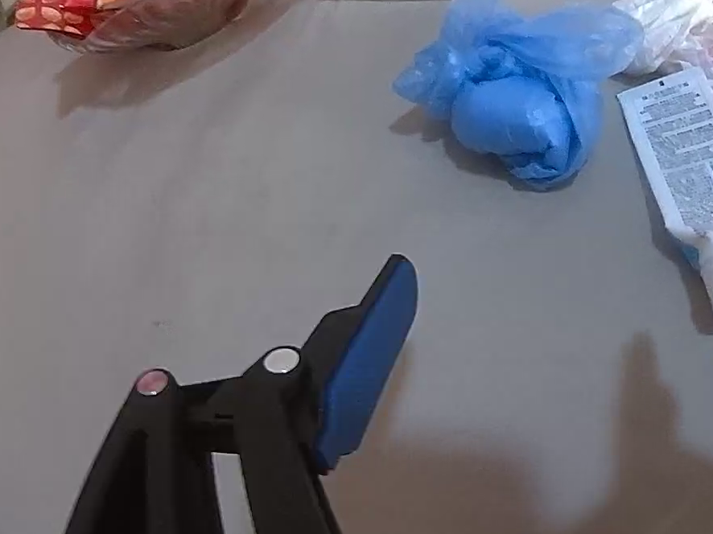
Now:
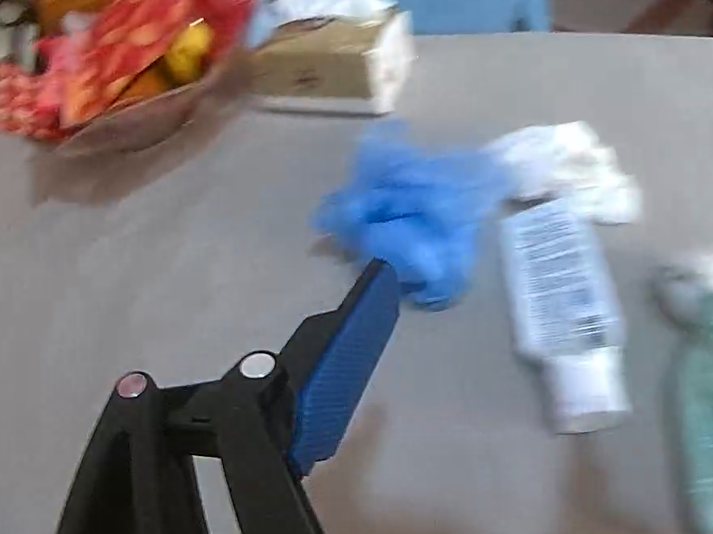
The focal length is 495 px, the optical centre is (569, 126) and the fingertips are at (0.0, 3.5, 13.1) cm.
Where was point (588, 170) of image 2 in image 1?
[711, 41]
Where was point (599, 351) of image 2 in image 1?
out of view
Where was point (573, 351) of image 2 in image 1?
out of view
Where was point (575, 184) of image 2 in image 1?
[696, 57]
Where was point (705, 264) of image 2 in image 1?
out of view
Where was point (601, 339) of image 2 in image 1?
out of view
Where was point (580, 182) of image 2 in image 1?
[701, 55]
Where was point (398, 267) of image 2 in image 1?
[512, 133]
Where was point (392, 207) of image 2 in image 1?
[500, 63]
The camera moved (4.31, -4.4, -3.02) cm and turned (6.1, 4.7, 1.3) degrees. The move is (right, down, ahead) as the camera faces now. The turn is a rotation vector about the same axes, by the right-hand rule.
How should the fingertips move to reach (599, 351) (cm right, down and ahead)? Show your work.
Same point in image 1: out of view, so can't triangulate
Estimated depth ≈ 19.3 cm
Right of the camera ≈ 1.3 cm
Down from the camera ≈ 9.5 cm
From the fingertips = (right, down, depth) − fingertips = (1.3, 9.5, 19.3) − (0.0, 3.5, 13.1) = (1.3, 6.0, 6.2) cm
Between the fingers? no
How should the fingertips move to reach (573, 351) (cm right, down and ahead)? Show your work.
Same point in image 1: out of view, so can't triangulate
Estimated depth ≈ 19.6 cm
Right of the camera ≈ 0.2 cm
Down from the camera ≈ 9.6 cm
From the fingertips = (right, down, depth) − fingertips = (0.2, 9.6, 19.6) − (0.0, 3.5, 13.1) = (0.2, 6.1, 6.5) cm
Between the fingers? no
